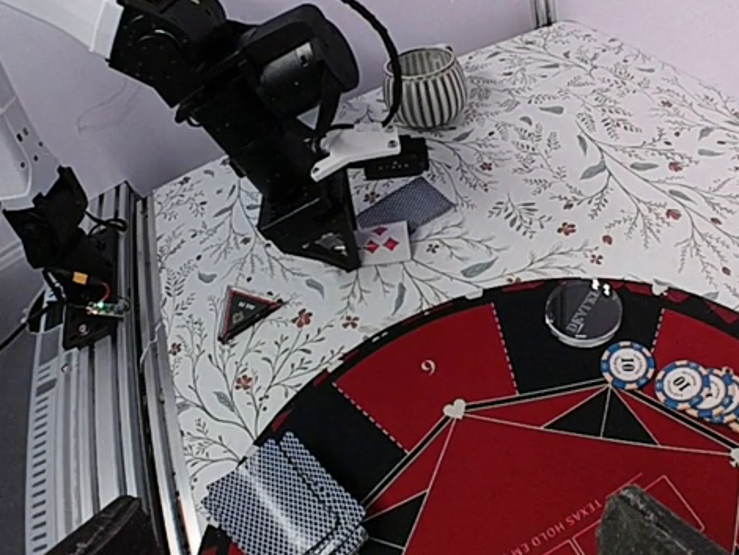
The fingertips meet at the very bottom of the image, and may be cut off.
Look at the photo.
Relative to the jaws, the side-to-side position of the face-up card at <384, 242> is 1.4 cm right.
In the pointing direction, the distance still to close between the jaws and the face-up card at <384, 242> is 40.2 cm.
